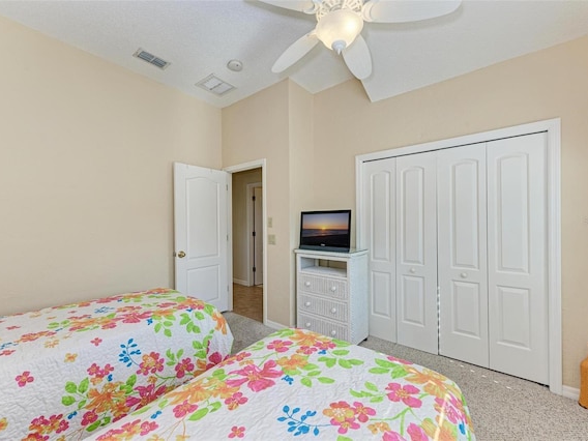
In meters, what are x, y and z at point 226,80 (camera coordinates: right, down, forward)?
(-0.77, -1.58, 2.98)

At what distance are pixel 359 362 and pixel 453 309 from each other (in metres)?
1.70

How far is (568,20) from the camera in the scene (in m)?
1.83

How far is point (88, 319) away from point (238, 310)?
2256mm

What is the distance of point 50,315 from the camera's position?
1753 millimetres

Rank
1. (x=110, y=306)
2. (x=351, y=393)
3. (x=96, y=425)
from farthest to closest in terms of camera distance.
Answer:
(x=110, y=306)
(x=96, y=425)
(x=351, y=393)

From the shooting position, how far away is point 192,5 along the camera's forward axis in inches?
78.0

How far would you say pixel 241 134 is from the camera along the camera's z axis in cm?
342

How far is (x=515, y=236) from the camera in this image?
2.15 meters

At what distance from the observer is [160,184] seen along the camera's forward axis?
2994mm

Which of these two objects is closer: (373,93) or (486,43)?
(486,43)

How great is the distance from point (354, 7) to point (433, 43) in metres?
1.11

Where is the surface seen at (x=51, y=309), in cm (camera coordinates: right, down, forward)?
(-176, 64, 189)

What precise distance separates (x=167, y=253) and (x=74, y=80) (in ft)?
6.10

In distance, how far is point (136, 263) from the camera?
2753 millimetres

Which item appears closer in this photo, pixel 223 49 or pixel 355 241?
pixel 223 49

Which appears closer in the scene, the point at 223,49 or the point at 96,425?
the point at 96,425

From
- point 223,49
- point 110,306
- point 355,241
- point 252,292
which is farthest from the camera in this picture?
point 252,292

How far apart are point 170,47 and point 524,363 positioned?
4018 millimetres

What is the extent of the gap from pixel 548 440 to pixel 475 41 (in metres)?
2.72

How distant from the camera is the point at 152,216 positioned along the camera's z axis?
115 inches

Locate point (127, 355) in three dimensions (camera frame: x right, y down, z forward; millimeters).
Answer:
(-931, 755, 1467)

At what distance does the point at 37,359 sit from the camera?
48.3 inches
